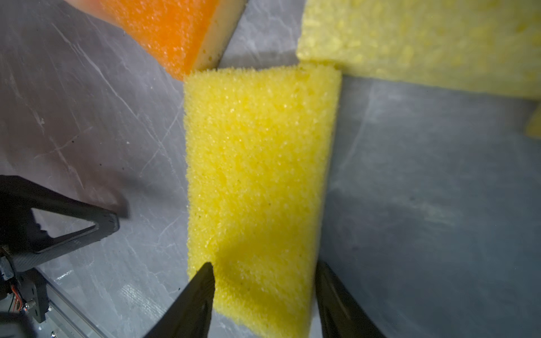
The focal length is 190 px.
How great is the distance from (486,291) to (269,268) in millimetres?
82

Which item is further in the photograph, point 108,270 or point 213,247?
point 108,270

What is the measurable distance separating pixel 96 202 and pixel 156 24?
0.550 ft

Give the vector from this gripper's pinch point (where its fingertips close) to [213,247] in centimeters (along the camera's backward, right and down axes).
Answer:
(-0.1, -2.4, -1.1)

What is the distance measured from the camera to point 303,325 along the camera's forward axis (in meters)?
0.083

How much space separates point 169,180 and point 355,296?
12.6cm

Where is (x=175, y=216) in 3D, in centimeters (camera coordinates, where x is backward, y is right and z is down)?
(-13.4, -6.2, 3.5)

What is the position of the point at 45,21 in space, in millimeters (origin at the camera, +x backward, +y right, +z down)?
(-165, -191, -116)

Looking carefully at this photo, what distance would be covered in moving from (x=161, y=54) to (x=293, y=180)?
82 mm

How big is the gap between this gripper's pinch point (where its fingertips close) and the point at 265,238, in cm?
2.4

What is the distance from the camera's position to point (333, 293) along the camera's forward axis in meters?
0.072

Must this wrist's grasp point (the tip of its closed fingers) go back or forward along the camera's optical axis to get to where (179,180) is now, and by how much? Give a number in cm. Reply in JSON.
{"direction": "forward", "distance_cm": 3.2}

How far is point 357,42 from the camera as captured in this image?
0.206 feet

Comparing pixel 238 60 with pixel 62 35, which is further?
pixel 62 35

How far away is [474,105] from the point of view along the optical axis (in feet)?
0.213

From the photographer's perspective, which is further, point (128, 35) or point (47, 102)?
point (47, 102)

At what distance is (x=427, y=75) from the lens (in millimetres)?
61

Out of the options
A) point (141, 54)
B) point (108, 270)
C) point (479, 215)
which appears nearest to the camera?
point (479, 215)

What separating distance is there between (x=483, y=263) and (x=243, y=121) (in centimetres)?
10.4

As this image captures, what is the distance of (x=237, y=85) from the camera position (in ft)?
0.257

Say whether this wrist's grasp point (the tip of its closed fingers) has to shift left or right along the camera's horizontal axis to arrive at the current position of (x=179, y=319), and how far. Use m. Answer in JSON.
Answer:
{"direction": "left", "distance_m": 0.027}

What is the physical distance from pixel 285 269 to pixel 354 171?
5.0 centimetres

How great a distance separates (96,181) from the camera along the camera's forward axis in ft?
0.556

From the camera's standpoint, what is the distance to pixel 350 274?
0.091 metres

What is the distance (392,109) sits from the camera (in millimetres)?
74

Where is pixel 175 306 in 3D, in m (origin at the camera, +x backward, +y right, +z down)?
(-0.067, -0.031, 0.047)

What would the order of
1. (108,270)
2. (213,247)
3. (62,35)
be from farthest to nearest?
(108,270), (62,35), (213,247)
